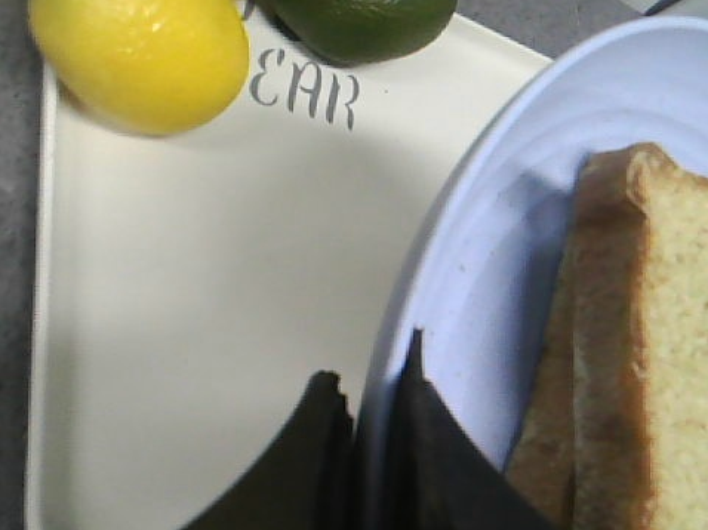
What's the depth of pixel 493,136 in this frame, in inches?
5.0 inches
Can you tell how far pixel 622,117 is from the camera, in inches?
7.1 inches
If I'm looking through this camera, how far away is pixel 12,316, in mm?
217 millimeters
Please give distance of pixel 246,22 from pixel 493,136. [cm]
20.8 centimeters
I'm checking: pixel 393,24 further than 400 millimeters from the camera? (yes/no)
no
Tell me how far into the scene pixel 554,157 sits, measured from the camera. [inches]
6.8 inches
